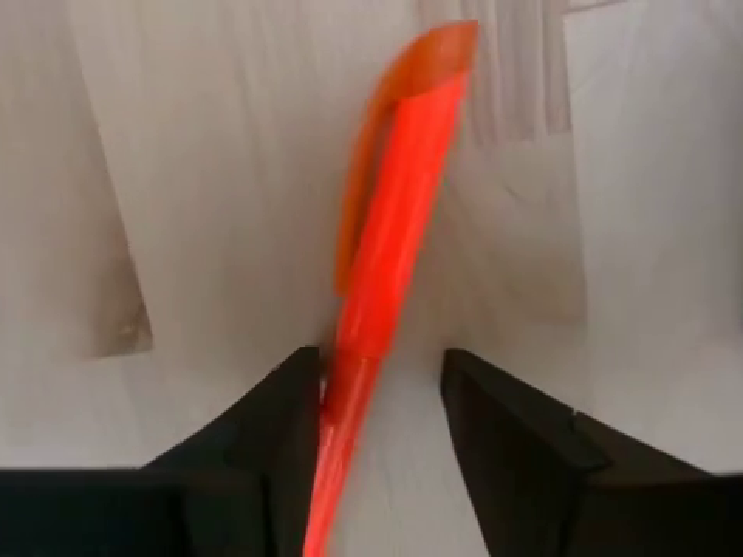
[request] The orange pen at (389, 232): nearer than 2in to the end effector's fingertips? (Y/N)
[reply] Y.
